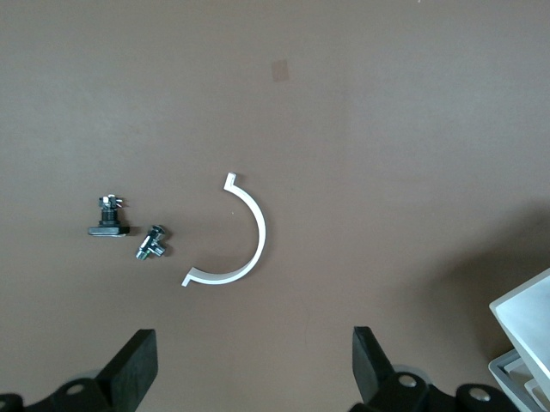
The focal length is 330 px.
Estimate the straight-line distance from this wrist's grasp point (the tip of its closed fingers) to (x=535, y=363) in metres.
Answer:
0.35

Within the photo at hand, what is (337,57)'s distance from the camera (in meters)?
0.48

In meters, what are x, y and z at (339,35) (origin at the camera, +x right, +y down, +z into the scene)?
(0.089, -0.249, 0.472)

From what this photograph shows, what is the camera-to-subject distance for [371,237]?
516mm

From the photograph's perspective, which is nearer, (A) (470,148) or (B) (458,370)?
(A) (470,148)

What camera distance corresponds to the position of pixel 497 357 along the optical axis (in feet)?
1.75

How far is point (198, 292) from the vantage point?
54.5 centimetres

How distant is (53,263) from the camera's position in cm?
55.2

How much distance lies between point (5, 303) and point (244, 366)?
0.42 m

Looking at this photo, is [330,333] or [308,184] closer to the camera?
[308,184]

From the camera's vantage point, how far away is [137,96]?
1.645 feet

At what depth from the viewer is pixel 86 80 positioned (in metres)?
0.50

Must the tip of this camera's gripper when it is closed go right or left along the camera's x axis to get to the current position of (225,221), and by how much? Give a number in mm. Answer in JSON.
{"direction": "left", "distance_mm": 72}

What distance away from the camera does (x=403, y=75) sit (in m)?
0.48

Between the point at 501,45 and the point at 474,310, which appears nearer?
the point at 501,45

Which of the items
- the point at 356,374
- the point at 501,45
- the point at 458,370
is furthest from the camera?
the point at 458,370

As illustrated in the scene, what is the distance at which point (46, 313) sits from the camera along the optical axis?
56.7cm

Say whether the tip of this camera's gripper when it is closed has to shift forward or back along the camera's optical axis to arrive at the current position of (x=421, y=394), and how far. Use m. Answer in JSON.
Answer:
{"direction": "back", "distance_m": 0.066}

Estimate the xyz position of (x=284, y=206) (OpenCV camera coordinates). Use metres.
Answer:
(0.010, -0.005, 0.516)

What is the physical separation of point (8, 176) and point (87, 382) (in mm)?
576

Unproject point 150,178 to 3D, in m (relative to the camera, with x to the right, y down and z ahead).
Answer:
(-0.199, -0.050, 0.520)

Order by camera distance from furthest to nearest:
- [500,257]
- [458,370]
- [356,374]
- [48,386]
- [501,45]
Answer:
1. [48,386]
2. [458,370]
3. [500,257]
4. [501,45]
5. [356,374]

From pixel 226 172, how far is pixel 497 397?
0.46 metres

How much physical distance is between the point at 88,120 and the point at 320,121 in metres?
0.36

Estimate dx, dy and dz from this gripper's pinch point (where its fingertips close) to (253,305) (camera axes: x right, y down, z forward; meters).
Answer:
(-0.028, 0.095, 0.380)

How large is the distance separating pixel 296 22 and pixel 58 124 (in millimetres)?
395

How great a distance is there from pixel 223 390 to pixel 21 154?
1.675 ft
